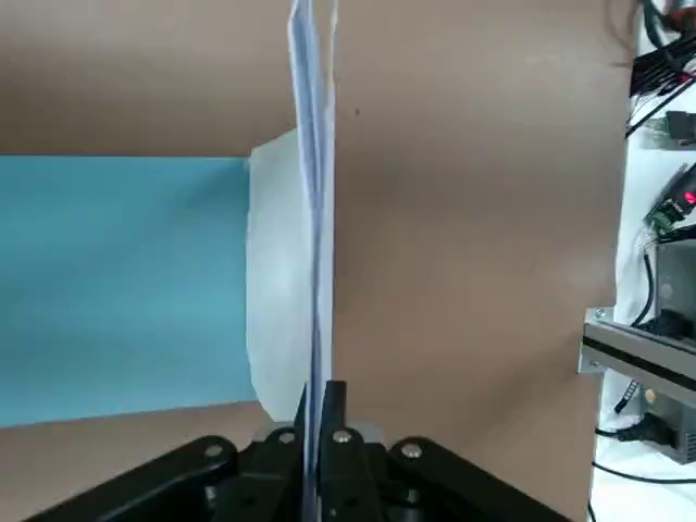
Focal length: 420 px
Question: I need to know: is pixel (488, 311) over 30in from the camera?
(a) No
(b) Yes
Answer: a

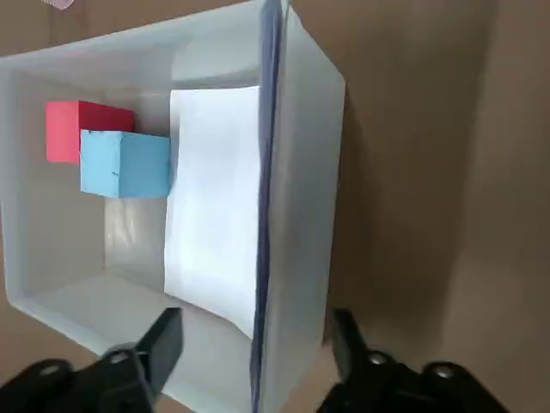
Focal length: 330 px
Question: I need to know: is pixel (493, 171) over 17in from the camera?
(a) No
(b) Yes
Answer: a

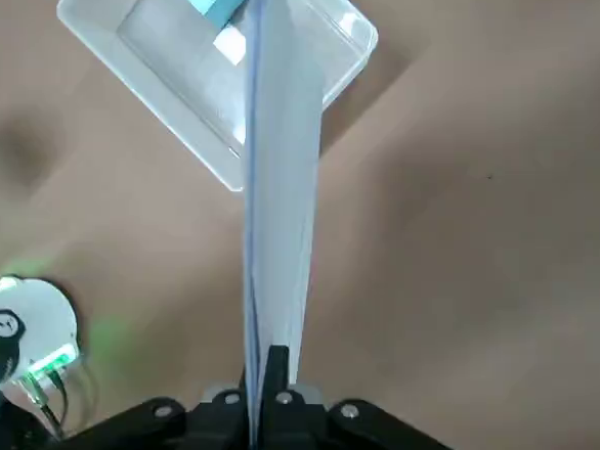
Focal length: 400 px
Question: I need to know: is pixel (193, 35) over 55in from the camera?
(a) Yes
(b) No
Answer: b

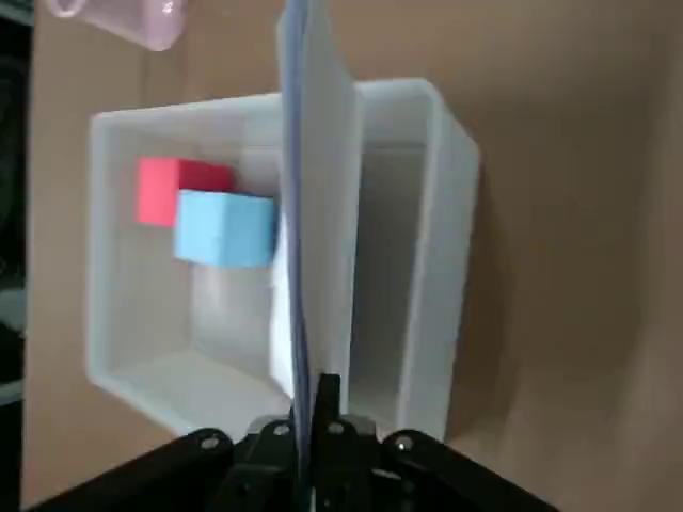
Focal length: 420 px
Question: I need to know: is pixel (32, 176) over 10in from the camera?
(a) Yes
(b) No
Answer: a

